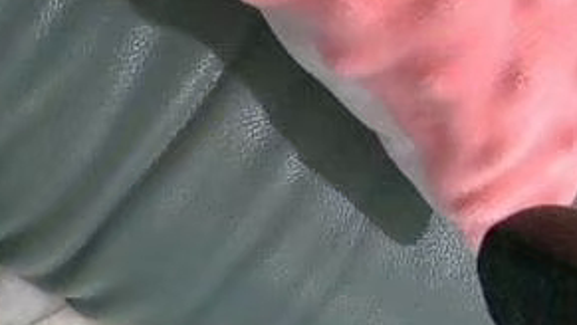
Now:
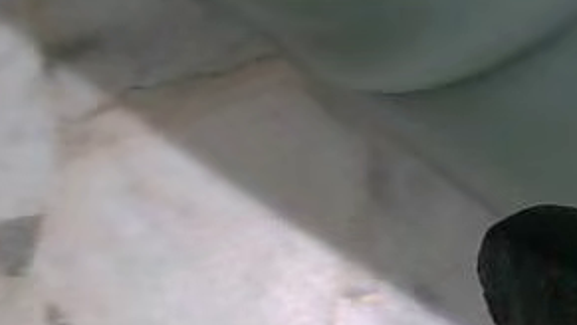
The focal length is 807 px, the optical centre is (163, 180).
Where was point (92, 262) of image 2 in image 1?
out of view
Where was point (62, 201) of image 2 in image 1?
out of view
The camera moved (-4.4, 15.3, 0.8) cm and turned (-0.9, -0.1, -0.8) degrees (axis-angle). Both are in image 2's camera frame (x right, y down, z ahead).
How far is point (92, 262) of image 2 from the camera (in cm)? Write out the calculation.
Same point in image 1: out of view, so can't triangulate
Estimated depth: about 65.3 cm
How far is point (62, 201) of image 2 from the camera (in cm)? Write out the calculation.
Same point in image 1: out of view, so can't triangulate
Estimated depth: about 64.4 cm
